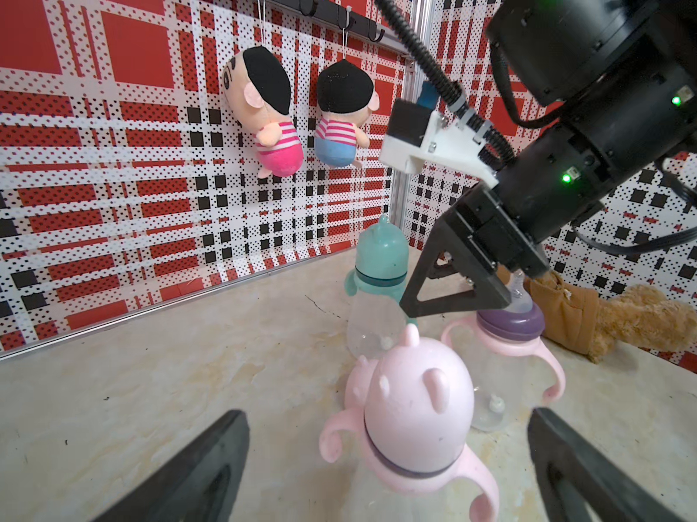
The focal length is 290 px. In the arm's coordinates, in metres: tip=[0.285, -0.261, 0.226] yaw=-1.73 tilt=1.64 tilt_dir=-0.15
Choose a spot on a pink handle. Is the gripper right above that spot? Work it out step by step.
Pink handle: at (534, 346)
Spot straight below the gripper: below the image
Gap right in the image: about 0.160 m
Gap up in the image: about 0.176 m
Image right, in the arm's axes = (cos(yaw), sin(yaw)) = (cos(-1.73), sin(-1.73)) = (-0.159, -0.987)
Image up, in the arm's axes = (-sin(yaw), cos(yaw)) = (0.987, -0.159)
Move = gap right * image right + gap up * image up = 0.160 * (-0.159, -0.987) + 0.176 * (0.987, -0.159) = (0.148, -0.186) m
New position = tip + move = (0.285, -0.261) + (0.148, -0.186) = (0.433, -0.447) m
Distance to move = sqrt(0.148^2 + (-0.186)^2) = 0.238 m
Lined up (within 0.02 m)? 0.238 >= 0.02, so no
